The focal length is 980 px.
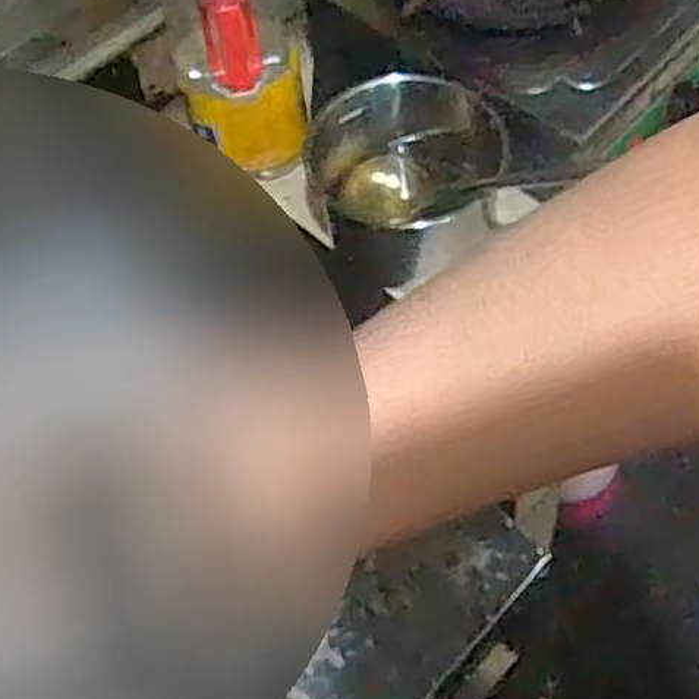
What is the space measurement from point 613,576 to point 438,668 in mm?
143

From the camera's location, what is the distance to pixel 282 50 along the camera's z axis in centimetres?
86.7

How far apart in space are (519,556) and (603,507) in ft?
0.24

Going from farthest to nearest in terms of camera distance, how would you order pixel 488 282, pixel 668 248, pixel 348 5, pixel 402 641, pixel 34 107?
pixel 34 107 → pixel 348 5 → pixel 402 641 → pixel 488 282 → pixel 668 248

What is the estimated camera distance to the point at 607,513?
715mm

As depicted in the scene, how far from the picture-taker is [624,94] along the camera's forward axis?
84.4 cm

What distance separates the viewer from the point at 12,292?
1065 mm

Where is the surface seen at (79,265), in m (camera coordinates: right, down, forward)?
(-0.286, -0.091, 1.066)

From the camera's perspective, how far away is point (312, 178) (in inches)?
34.99

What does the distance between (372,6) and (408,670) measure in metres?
0.60

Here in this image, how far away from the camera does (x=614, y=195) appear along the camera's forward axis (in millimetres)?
229

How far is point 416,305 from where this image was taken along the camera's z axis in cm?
25.0

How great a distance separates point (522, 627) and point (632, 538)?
0.10 m

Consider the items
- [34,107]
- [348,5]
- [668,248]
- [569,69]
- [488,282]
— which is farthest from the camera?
[34,107]

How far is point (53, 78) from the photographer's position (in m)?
1.01

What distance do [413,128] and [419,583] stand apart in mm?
411

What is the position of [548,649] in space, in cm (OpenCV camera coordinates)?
(14.6, 21.8, 71.9)

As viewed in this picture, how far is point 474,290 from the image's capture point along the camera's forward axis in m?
0.24

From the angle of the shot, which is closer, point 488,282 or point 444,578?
point 488,282

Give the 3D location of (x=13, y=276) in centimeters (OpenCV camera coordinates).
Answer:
(-35.9, -8.1, 107.9)

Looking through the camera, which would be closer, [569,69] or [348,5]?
[569,69]

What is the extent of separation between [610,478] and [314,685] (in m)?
0.26

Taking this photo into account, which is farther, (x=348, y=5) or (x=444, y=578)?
(x=348, y=5)
